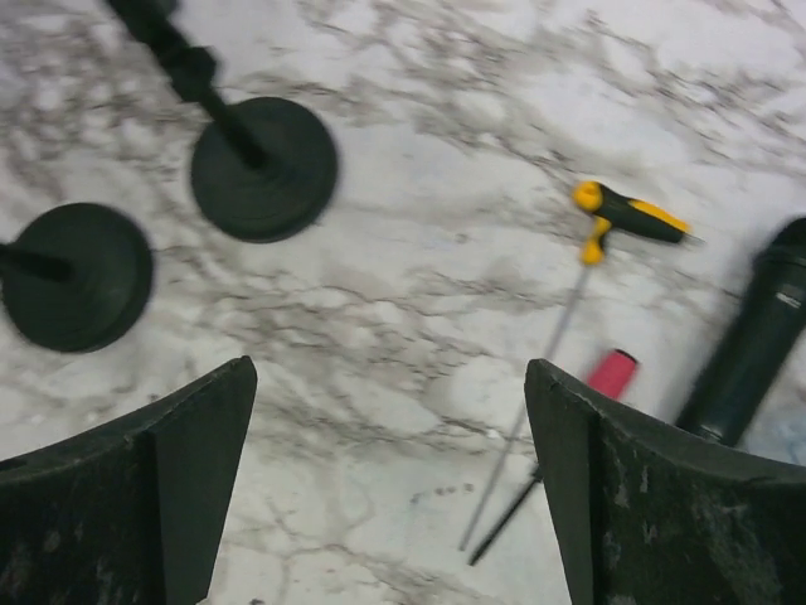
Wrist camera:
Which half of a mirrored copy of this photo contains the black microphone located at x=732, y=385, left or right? left
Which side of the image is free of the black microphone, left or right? left
